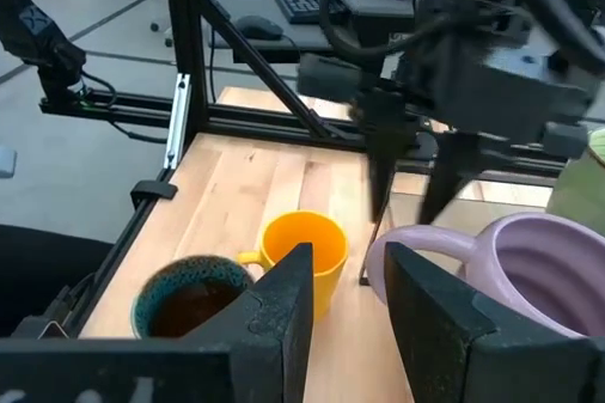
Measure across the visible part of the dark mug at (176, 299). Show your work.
True size ≈ 9.4 cm
Endpoints: (132, 329), (233, 262)
Size in the image = √((233 − 132)² + (329 − 262)²) = 121 px
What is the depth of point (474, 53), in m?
0.194
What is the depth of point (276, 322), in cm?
6.3
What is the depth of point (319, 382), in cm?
37.9
